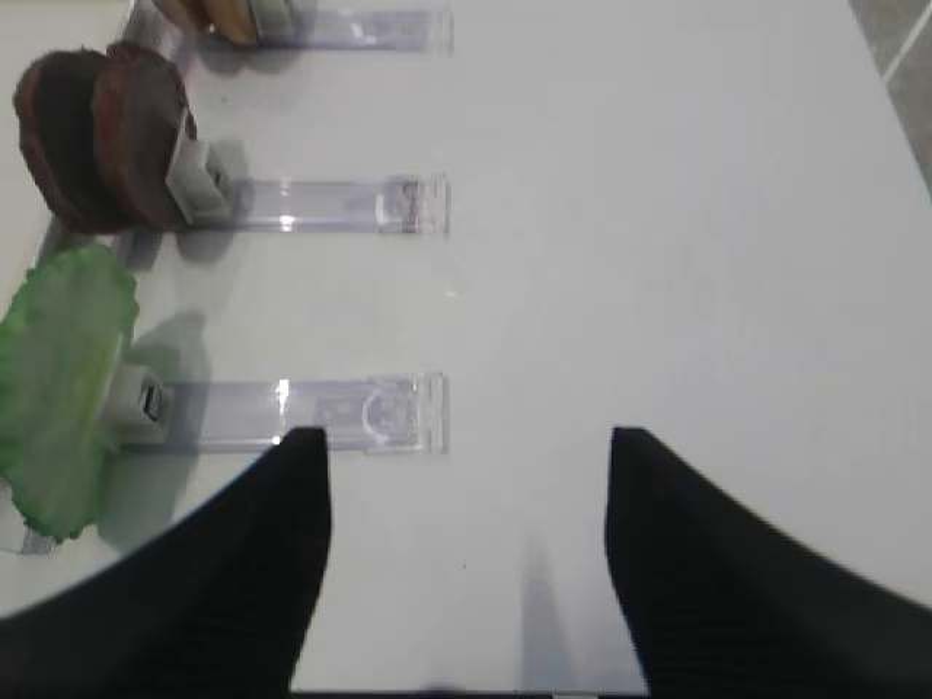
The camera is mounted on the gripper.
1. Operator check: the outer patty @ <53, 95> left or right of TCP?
Left
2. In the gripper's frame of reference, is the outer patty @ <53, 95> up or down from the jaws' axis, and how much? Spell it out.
Up forty-seven millimetres
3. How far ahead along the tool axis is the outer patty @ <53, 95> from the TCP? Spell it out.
Two hundred thirty-two millimetres
